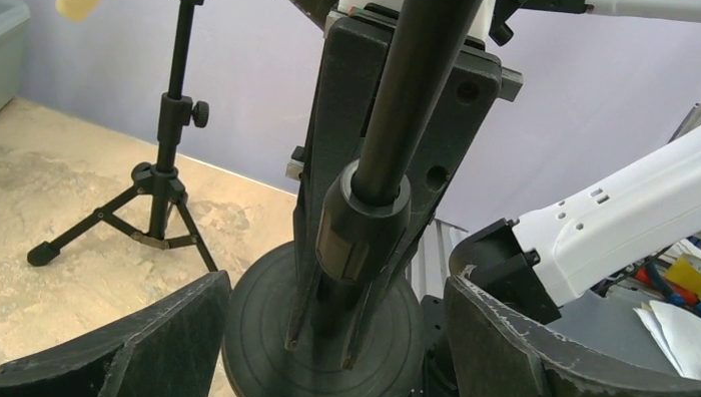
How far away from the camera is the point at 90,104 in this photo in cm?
64.4

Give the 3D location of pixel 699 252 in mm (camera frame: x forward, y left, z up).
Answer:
(842, -699, -107)

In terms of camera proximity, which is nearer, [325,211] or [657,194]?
[325,211]

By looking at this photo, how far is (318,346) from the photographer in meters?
0.195

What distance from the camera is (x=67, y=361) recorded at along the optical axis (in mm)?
74

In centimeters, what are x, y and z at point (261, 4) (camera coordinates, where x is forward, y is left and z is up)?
(55.5, 11.2, 24.5)

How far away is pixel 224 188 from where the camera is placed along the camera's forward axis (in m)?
0.557

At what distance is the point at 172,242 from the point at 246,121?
0.887 feet

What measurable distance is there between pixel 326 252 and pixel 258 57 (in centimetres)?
52.0

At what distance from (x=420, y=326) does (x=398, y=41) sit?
19.4 cm

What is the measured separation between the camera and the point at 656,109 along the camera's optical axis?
548 mm

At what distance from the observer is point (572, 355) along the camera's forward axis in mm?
78

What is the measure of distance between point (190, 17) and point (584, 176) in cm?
53.8

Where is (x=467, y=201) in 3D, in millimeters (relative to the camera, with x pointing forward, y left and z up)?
(647, -175, -4)

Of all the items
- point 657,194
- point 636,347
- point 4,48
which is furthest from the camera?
point 636,347

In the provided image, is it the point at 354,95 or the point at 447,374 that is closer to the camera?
the point at 354,95

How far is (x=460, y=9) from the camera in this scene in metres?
0.064

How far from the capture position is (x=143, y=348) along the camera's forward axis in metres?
0.087

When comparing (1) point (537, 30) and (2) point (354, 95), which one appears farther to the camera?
(1) point (537, 30)

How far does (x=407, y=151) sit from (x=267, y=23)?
1.755ft

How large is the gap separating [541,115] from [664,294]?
1.250ft

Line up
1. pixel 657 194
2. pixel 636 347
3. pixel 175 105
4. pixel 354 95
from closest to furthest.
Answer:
pixel 354 95, pixel 657 194, pixel 175 105, pixel 636 347

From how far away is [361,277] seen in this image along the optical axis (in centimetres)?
12.5
